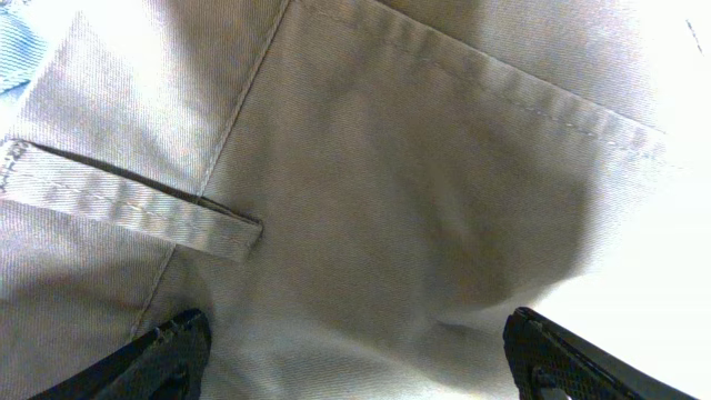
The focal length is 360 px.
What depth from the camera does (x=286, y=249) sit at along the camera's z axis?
9.6 centimetres

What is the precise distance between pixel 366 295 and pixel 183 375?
0.048 meters

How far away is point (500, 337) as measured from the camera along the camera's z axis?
0.347ft

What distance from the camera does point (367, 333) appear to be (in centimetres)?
10.0

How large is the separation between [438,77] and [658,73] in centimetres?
6.4

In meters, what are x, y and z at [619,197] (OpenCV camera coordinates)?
(0.074, -0.001, 0.102)

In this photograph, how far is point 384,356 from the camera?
0.101 meters

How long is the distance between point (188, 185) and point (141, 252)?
21 millimetres

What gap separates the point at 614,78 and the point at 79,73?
0.456 feet

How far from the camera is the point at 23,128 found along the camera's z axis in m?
0.081

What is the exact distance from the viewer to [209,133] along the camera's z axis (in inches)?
3.51

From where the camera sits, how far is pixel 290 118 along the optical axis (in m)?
0.093

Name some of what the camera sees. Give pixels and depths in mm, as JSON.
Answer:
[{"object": "cloth", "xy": [422, 190], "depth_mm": 101}]

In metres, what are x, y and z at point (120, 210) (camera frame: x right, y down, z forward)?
(-0.057, 0.002, 0.085)

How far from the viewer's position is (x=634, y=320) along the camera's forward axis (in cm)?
10.8
